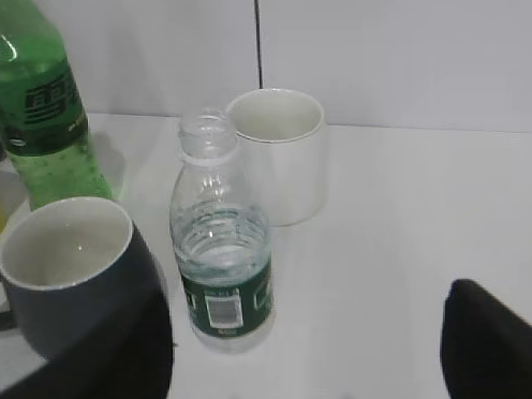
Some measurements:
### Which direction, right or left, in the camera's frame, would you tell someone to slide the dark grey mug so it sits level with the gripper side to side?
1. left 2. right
2

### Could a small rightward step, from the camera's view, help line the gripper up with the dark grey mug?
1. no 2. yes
1

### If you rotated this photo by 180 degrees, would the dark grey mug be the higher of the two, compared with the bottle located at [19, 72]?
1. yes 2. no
1

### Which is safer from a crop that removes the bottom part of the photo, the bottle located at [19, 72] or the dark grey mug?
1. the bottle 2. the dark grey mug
1

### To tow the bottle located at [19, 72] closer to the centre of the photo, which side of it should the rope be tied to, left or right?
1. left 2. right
2

